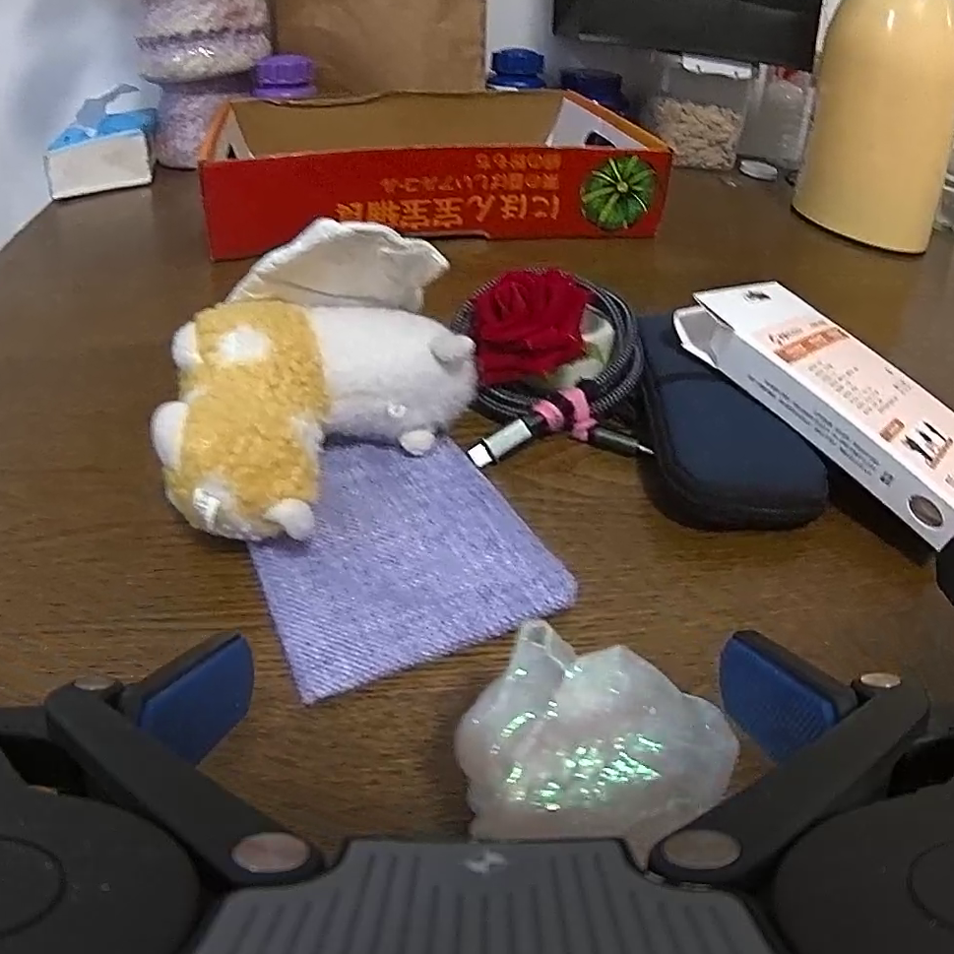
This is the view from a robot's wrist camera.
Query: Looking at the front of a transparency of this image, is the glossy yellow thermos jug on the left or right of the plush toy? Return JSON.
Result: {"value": "right"}
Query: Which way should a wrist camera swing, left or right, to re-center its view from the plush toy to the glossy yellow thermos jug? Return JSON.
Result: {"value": "right"}
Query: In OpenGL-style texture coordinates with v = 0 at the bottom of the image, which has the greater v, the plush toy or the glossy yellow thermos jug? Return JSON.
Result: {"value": "the glossy yellow thermos jug"}
